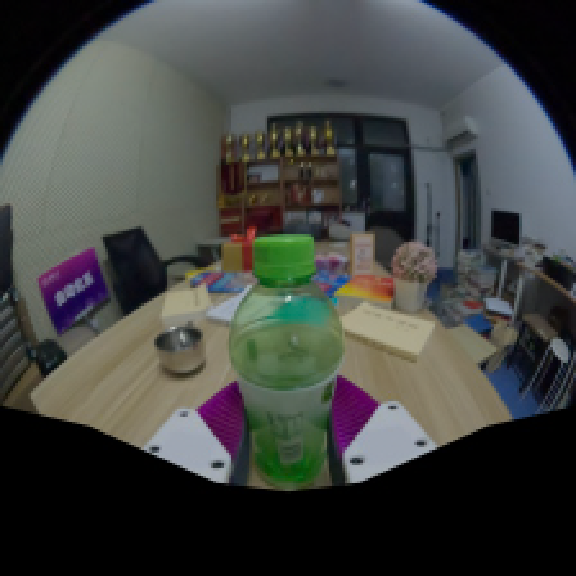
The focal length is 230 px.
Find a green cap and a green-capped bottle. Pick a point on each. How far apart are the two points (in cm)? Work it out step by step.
Green cap: at (279, 255), depth ≈ 8.7 cm
Green-capped bottle: at (286, 340), depth ≈ 8.5 cm
Offset in the image plane ≈ 3.3 cm
Depth offset = 8.7 - 8.5 = 0.2 cm
Distance = sqrt(offset in the image plane^2 + depth offset^2) = sqrt(3.3^2 + 0.2^2) = 3.3 cm
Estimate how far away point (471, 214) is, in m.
2.538
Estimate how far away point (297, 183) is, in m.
2.977
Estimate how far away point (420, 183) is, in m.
2.873
